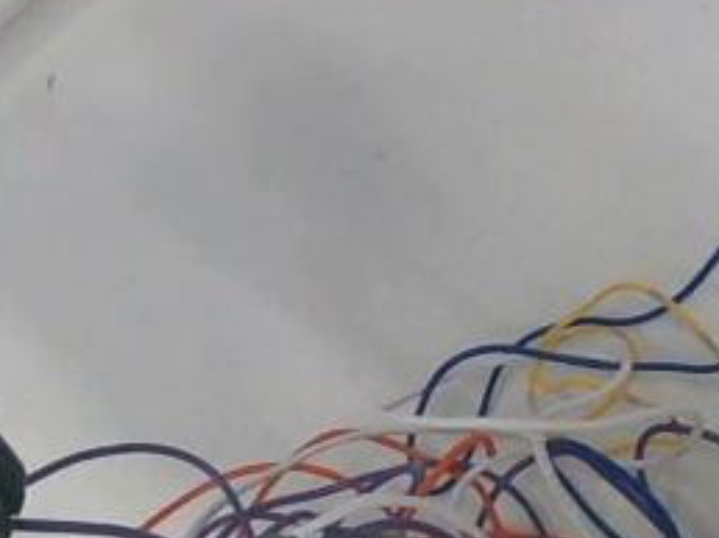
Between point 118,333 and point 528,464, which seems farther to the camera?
point 118,333

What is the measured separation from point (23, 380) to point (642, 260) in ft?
0.614

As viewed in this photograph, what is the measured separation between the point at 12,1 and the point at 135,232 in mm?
100

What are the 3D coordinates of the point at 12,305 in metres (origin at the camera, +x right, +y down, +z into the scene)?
(-0.110, 0.012, 0.347)

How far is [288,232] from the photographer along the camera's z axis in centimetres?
30.8

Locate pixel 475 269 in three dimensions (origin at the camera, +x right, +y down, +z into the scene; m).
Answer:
(0.028, 0.001, 0.277)

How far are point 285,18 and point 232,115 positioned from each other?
33 millimetres

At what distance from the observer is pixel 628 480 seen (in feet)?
0.777

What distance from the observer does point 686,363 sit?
0.242 metres

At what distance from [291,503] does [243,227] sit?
8.4 centimetres

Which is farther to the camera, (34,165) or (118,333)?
(34,165)

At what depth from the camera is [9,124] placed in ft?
1.251

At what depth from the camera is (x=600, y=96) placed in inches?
11.02

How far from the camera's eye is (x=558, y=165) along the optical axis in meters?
0.277

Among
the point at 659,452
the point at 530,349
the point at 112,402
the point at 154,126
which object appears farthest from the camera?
the point at 154,126

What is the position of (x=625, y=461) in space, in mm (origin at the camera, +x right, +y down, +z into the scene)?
(58, 43, 240)

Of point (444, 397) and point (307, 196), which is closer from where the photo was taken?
point (444, 397)

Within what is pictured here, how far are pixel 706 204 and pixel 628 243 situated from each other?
0.062 ft

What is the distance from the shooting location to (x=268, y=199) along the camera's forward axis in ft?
1.038

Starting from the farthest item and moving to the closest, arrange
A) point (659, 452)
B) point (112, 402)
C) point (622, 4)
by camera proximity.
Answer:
point (112, 402) > point (622, 4) > point (659, 452)

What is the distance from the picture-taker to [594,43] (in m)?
0.287

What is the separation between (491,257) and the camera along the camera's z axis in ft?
0.905

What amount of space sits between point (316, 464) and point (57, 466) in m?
0.086
